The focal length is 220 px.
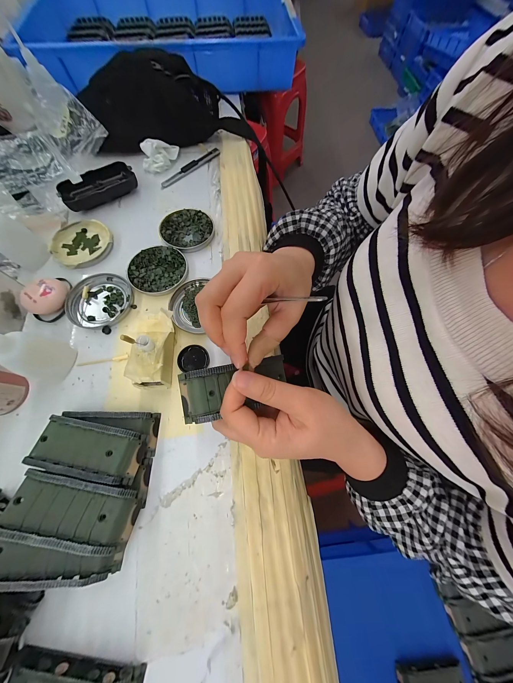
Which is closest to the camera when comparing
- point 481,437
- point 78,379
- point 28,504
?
point 481,437

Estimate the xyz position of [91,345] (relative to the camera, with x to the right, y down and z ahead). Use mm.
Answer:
(-202, 5, 269)

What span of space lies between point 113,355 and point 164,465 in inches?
5.54

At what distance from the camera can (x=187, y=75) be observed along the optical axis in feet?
1.131

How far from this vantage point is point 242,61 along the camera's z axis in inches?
16.70

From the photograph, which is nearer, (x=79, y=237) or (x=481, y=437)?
(x=481, y=437)

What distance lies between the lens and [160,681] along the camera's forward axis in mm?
173

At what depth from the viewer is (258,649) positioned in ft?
0.585

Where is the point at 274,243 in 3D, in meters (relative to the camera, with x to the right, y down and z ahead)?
(0.021, -0.112, 0.251)

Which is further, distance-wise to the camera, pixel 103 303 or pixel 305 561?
pixel 103 303

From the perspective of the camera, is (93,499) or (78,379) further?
(78,379)

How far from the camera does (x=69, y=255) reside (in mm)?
317

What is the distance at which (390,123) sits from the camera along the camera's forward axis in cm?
181.7

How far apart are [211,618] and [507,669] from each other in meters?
0.521

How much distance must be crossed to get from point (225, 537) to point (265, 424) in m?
0.130

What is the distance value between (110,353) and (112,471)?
0.132m

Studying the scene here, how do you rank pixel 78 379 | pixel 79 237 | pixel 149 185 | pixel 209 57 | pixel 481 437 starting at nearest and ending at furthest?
pixel 481 437, pixel 78 379, pixel 79 237, pixel 149 185, pixel 209 57

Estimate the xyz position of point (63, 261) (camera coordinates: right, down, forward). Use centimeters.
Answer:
(-26.7, -11.2, 30.5)

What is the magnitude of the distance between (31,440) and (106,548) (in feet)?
0.468

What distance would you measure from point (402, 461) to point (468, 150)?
244 mm

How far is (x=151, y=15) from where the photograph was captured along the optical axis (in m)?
0.558

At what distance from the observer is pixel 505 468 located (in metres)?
0.121

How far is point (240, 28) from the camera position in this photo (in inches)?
23.89
